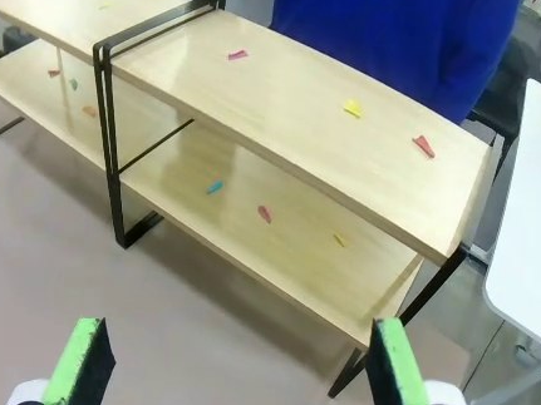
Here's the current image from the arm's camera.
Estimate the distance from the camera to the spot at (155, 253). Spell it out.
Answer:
Seventy-one centimetres
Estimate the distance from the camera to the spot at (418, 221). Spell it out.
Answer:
Thirty-eight centimetres
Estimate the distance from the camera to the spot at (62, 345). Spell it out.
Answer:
Fifty-seven centimetres
